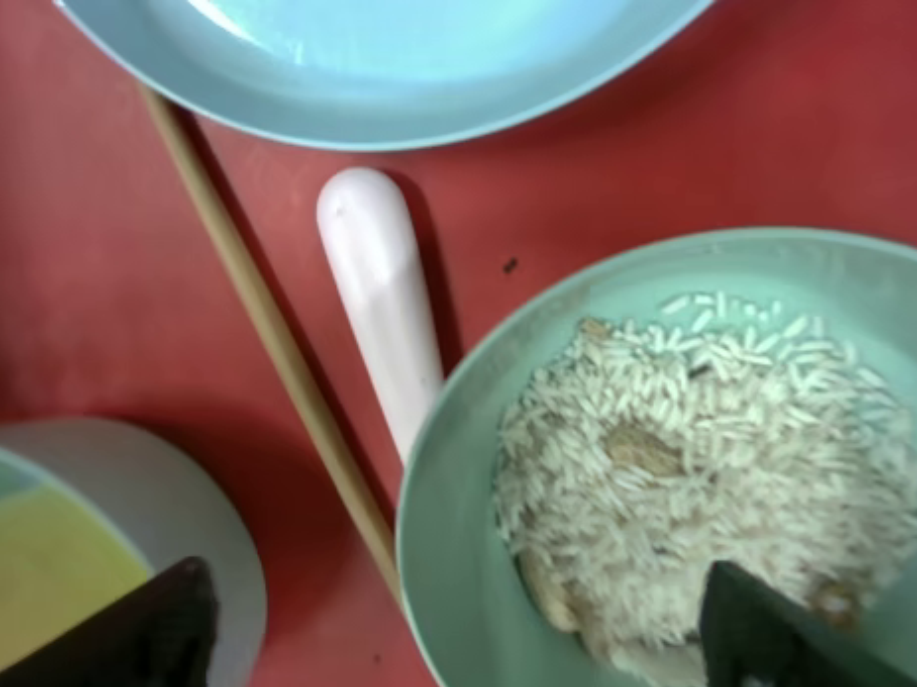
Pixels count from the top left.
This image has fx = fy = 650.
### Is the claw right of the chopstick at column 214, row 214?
Yes

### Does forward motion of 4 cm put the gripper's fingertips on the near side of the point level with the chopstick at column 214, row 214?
Yes

